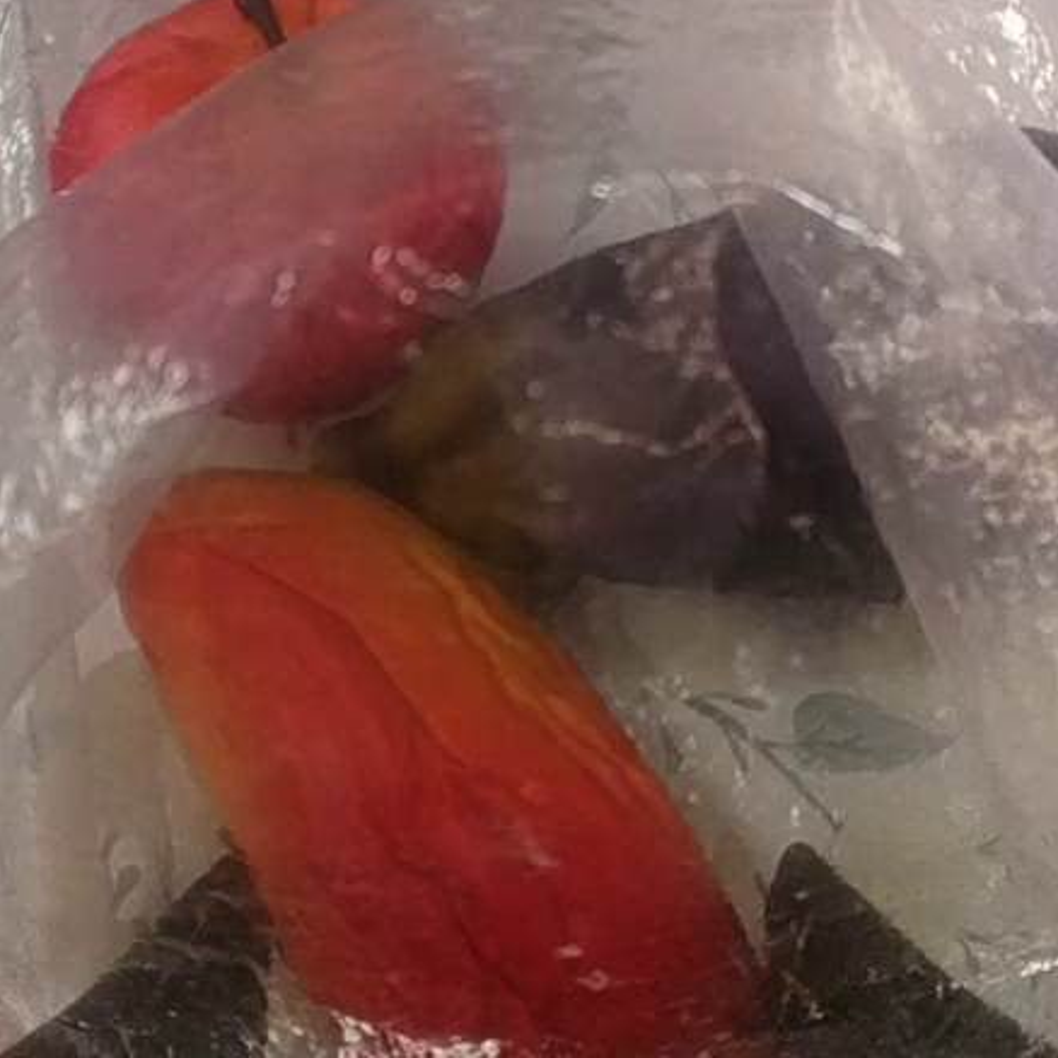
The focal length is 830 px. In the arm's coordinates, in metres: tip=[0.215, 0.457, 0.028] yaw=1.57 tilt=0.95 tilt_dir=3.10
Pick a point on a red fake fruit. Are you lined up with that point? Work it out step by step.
Red fake fruit: pixel (469, 853)
Spot straight below the gripper: (515, 895)
Gap right in the image ~ -0.005 m
Gap up in the image ~ 0.005 m
Image right, in the arm's axes = (cos(yaw), sin(yaw)) = (cos(1.57), sin(1.57)) = (0.001, 1.000)
Image up, in the arm's axes = (-sin(yaw), cos(yaw)) = (-1.000, 0.001)
Move = gap right * image right + gap up * image up = -0.005 * (0.001, 1.000) + 0.005 * (-1.000, 0.001) = (-0.005, -0.005) m
Goal = tip + move = (0.215, 0.457) + (-0.005, -0.005) = (0.210, 0.452) m
Distance to move = sqrt((-0.005)**2 + (-0.005)**2) = 0.007 m
Lined up (within 0.02 m)? 0.007 < 0.02, so yes
